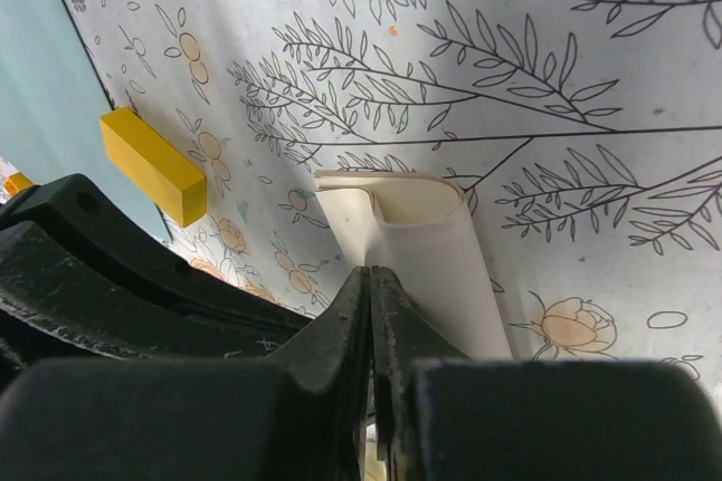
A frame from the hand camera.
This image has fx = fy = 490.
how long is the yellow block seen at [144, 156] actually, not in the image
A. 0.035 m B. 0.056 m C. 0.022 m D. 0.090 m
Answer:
B.
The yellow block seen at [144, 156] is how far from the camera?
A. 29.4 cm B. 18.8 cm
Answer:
B.
